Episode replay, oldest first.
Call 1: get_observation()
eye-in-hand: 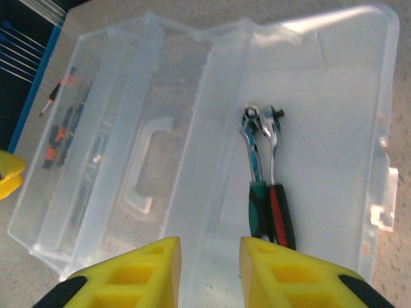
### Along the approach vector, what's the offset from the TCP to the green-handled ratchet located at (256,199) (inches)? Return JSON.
{"estimate_in": 5.0}

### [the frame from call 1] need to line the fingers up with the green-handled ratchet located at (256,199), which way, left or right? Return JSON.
{"estimate": "right"}

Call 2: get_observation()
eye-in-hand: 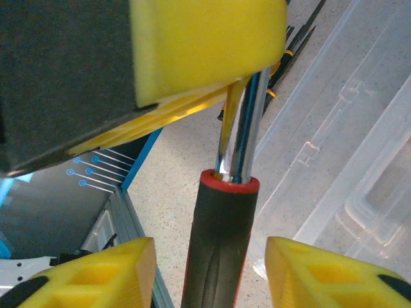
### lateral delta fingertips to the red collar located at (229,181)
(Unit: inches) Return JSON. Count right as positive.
{"right_in": 0.2}

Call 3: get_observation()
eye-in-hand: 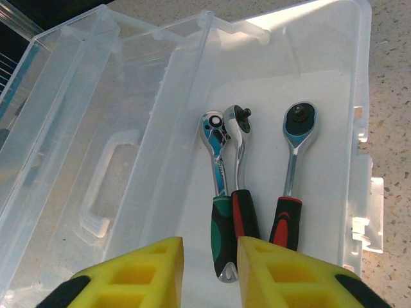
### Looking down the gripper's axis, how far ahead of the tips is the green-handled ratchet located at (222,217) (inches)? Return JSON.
{"estimate_in": 3.6}

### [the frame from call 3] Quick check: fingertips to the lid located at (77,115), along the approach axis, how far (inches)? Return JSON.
{"estimate_in": 5.0}

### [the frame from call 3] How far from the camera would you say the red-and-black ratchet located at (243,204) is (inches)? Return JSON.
{"estimate_in": 7.8}

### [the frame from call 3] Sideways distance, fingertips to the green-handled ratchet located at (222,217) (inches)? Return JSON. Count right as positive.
{"right_in": 0.4}

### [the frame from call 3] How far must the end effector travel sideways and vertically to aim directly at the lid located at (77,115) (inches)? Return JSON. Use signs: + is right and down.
{"right_in": -4.2, "down_in": -0.5}

